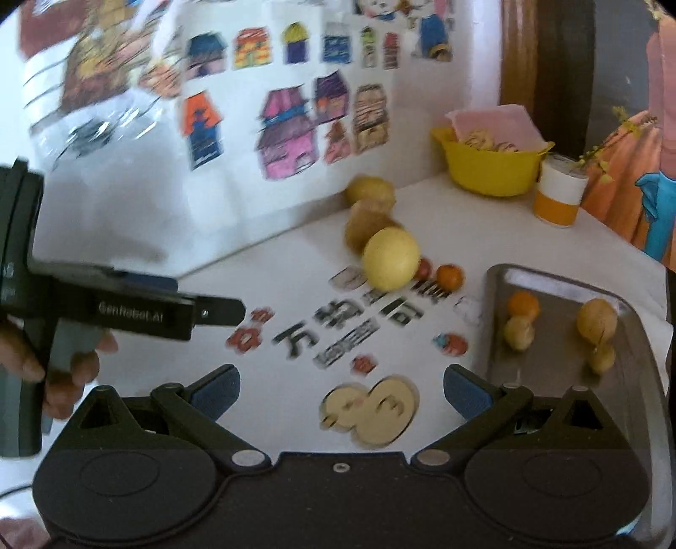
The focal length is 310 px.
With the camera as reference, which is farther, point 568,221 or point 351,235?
point 568,221

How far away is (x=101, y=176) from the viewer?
225 mm

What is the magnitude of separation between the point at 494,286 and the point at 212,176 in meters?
0.318

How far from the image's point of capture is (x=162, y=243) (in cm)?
30.6

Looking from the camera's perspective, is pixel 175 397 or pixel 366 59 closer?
pixel 175 397

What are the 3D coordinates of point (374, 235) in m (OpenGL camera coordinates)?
(0.033, 0.055, -0.306)

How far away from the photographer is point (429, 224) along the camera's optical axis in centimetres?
41.9

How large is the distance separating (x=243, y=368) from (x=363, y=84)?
14.89 inches

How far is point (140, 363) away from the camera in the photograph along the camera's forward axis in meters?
0.243

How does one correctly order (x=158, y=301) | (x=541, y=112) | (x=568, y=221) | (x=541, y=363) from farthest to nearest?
(x=541, y=112) > (x=568, y=221) > (x=541, y=363) > (x=158, y=301)

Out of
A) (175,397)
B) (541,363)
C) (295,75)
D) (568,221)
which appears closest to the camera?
(175,397)

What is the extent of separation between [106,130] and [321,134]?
9.84 inches

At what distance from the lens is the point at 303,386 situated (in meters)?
0.231

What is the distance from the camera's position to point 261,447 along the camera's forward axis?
19.1 cm

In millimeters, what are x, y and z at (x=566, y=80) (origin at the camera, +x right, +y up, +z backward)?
(551, 514, -485)

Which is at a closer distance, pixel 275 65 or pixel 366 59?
pixel 275 65

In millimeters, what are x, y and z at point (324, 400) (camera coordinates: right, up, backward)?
(-12, -80, -220)

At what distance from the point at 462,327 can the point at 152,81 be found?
37.6cm

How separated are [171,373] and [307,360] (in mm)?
120

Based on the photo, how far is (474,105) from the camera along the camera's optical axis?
54.8cm

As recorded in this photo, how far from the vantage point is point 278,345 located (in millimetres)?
263

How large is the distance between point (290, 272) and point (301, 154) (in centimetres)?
14.7

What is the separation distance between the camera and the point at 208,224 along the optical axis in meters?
0.326
